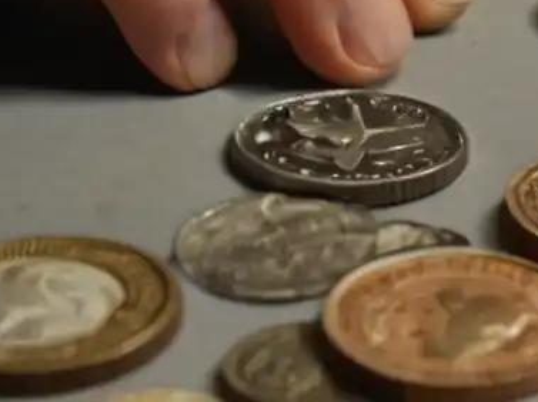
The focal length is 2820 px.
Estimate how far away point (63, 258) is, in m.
0.29
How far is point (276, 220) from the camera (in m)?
0.30
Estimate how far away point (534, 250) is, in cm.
29.5
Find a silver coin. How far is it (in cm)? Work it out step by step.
Pixel: (351, 146)
Edge pixels: (229, 146), (467, 148)
Apparent size = √((467 - 229)² + (148 - 146)²) = 238 px
Real size ≈ 2.7 cm
Distance from the camera = focal length × real size / apparent size = 2820 × 2.7 / 238 = 32.0 cm
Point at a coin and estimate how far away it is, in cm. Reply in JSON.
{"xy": [42, 312], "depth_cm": 28.2}
